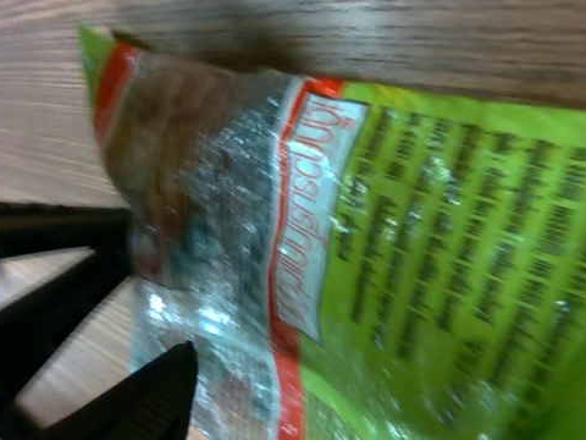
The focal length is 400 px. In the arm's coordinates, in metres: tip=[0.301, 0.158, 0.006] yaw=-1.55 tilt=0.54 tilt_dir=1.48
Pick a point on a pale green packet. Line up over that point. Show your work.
Pale green packet: at (491, 256)
Where the gripper would land: (332, 362)
Offset right in the image ≈ 0.030 m
Offset up in the image ≈ 0.033 m
Image right, in the arm's axes = (cos(yaw), sin(yaw)) = (cos(-1.55), sin(-1.55)) = (0.021, -1.000)
Image up, in the arm's axes = (-sin(yaw), cos(yaw)) = (1.000, 0.021)
Move = offset right · image right + offset up · image up = 0.030 · (0.021, -1.000) + 0.033 · (1.000, 0.021) = (0.034, -0.029) m
New position = tip + move = (0.301, 0.158) + (0.034, -0.029) = (0.335, 0.129) m
Distance to move = √(0.034² + (-0.029)²) = 0.045 m
Lined up before the move (within 0.02 m)? 0.045 ≥ 0.02, so no
